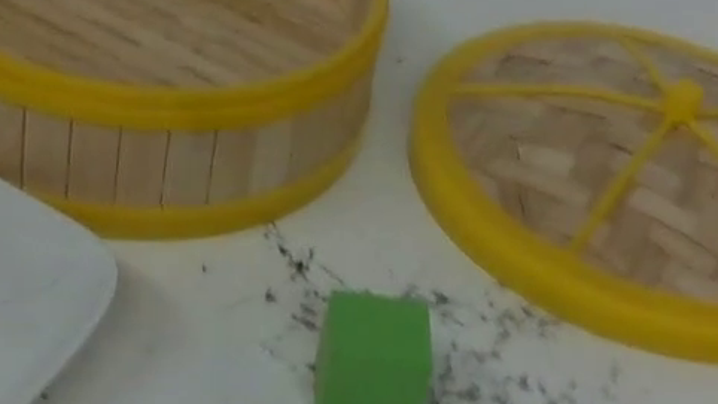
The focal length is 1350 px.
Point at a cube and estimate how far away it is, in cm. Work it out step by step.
Location: (373, 340)
Edges: (316, 358), (431, 374)
Apparent size = sqrt((431 - 316)**2 + (374 - 358)**2) = 116 px
Actual size ~ 3.9 cm
Distance from the camera = focal length * actual size / apparent size = 1350 * 3.9 / 116 = 45.4 cm
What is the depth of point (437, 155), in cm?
57.9
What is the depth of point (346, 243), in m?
0.552
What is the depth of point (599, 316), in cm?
52.6
